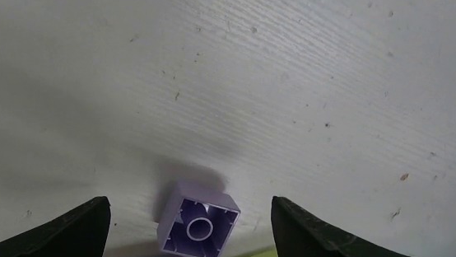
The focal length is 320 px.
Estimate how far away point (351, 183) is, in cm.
19.5
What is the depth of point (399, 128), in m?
0.188
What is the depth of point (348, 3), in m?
0.155
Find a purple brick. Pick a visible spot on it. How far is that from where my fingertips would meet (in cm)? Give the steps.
Where the fingertips would meet: pixel (188, 203), depth: about 14.9 cm
Purple brick: pixel (199, 217), depth: about 15.5 cm
Ahead = object depth - fingertip depth = 15.5 - 14.9 = 0.6 cm
Right of the fingertips: about 0.5 cm
Down from the fingertips: about 0.7 cm
Straight-line distance = sqrt(ahead^2 + right^2 + down^2) = sqrt(0.6^2 + 0.5^2 + 0.7^2) = 1.0 cm
